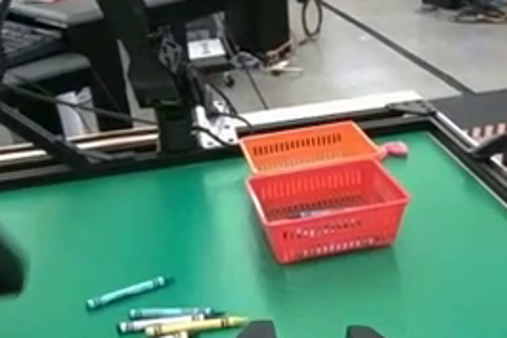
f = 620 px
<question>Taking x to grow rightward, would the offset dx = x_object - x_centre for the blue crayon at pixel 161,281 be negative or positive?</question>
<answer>negative</answer>
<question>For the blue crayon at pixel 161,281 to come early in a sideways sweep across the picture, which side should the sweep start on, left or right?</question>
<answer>left</answer>
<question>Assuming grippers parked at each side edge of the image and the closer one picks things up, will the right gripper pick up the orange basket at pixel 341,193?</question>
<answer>yes</answer>
